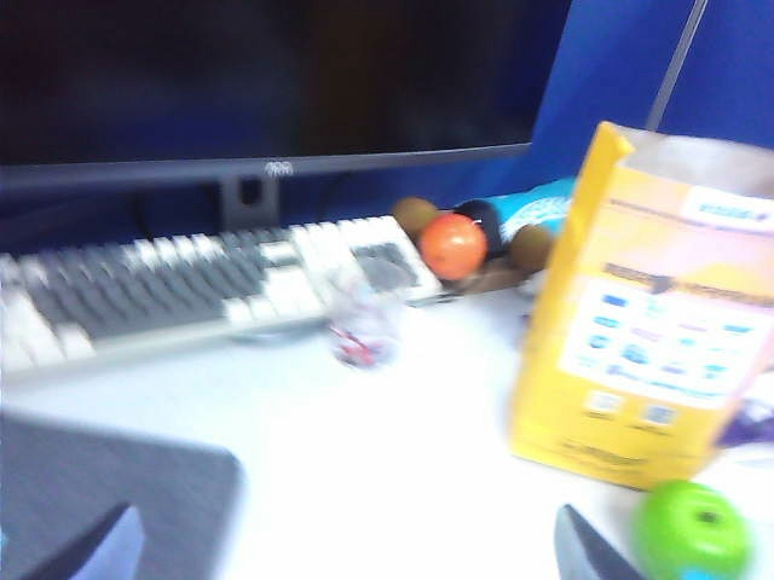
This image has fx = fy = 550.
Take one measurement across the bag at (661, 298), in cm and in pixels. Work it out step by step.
True size ≈ 29.0 cm
Opposite edges: (617, 485), (699, 139)
Apparent size = √((699 − 617)² + (485 − 139)²) = 356 px
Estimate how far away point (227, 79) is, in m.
0.454
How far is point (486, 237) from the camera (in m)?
0.687
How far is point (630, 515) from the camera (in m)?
0.458
